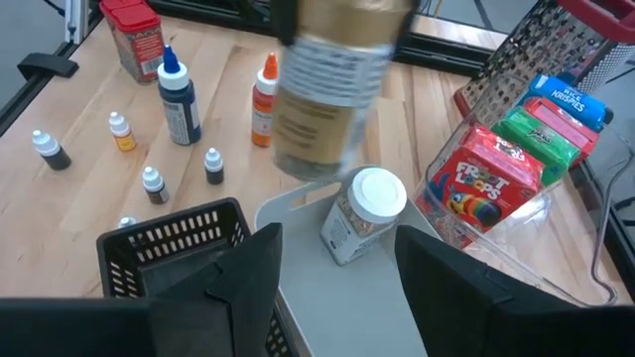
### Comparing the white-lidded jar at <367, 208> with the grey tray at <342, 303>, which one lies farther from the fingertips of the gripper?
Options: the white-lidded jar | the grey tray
the grey tray

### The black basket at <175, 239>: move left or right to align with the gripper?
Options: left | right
right

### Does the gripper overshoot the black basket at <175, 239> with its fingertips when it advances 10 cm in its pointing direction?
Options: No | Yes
No

